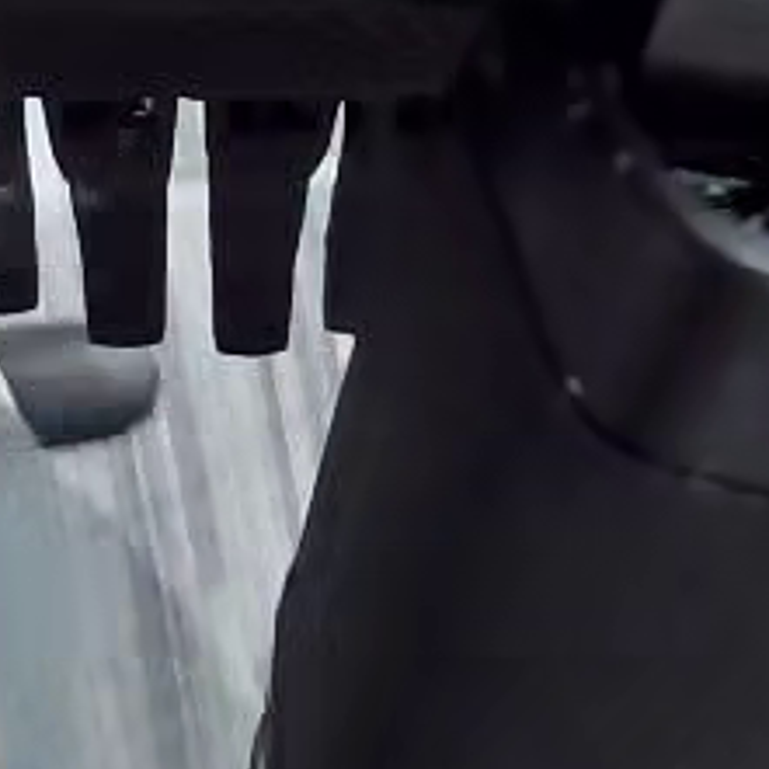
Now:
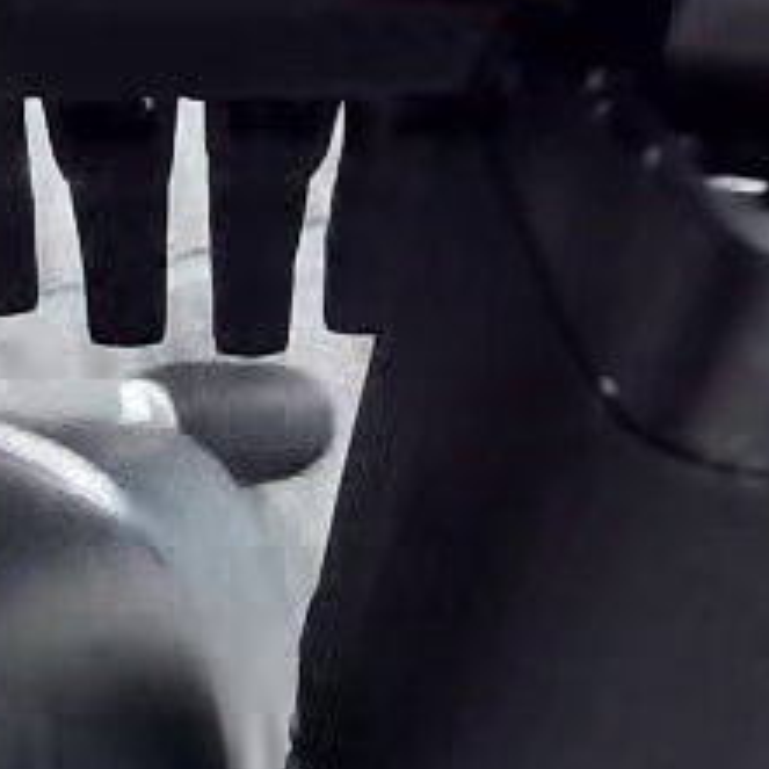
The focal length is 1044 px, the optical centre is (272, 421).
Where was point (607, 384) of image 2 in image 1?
on the gripper
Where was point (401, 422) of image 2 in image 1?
on the gripper
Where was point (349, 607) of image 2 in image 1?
on the gripper
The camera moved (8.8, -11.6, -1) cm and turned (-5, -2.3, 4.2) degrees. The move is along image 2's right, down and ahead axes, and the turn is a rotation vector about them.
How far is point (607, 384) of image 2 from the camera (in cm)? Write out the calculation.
Match in image 1: it moves with the camera, so can't triangulate
Estimated depth ≈ 5.5 cm
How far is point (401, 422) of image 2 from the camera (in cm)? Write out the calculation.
Match in image 1: it moves with the camera, so can't triangulate
Estimated depth ≈ 7.0 cm
